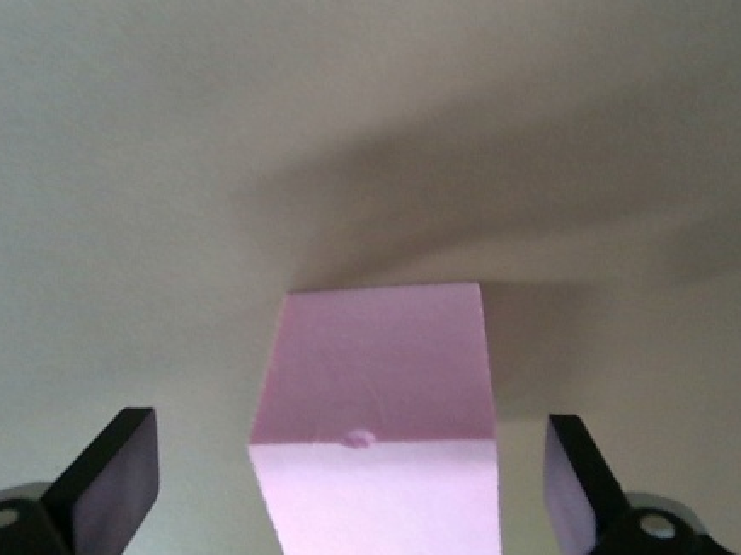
How far are the pincers' tips from the pink block seen at [372, 446]? Answer in a sentence.
=> Measured at the fingertips, my distance to the pink block seen at [372, 446] is 0.9 cm.
